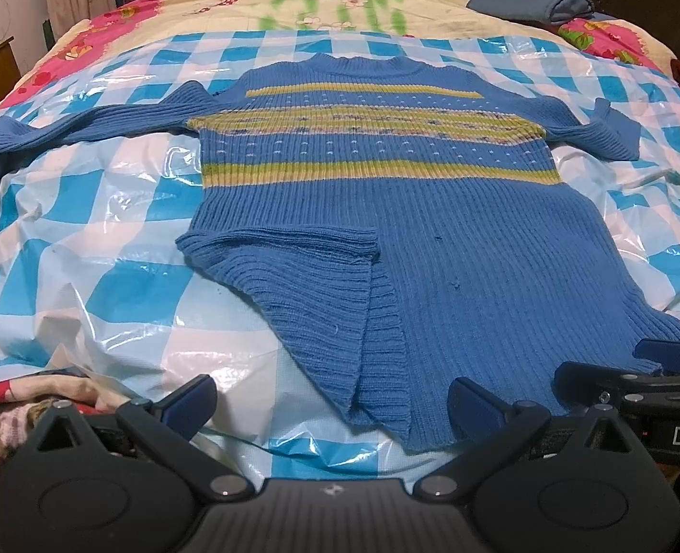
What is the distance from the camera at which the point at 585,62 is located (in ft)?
1.352

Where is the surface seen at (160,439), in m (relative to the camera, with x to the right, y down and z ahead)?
(-0.042, 0.038, 0.070)

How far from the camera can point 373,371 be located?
0.151 metres

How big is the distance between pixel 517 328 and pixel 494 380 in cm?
3.1

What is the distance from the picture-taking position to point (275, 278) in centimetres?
17.4

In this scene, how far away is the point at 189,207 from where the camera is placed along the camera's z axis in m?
0.243

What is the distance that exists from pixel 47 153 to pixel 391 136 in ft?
1.228

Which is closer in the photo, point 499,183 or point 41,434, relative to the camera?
point 41,434

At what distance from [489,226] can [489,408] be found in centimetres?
13.6

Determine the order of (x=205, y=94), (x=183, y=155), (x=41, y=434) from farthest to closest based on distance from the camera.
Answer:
(x=205, y=94), (x=183, y=155), (x=41, y=434)

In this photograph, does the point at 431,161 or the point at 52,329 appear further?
the point at 431,161

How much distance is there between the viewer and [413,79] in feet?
1.101

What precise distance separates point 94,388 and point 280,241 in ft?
0.413

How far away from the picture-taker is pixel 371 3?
1.712 ft

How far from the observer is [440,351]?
0.158 m

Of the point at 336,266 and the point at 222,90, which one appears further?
the point at 222,90

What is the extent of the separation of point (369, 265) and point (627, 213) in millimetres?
227

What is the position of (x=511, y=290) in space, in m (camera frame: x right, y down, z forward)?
(0.091, 0.007, 0.176)

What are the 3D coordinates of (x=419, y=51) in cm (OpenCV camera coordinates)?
(10.5, -29.7, 39.5)

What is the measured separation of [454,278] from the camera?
183 millimetres

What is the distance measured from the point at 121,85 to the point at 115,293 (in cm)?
41.2

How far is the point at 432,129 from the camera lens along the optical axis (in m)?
0.276

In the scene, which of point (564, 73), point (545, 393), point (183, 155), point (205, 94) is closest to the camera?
point (545, 393)
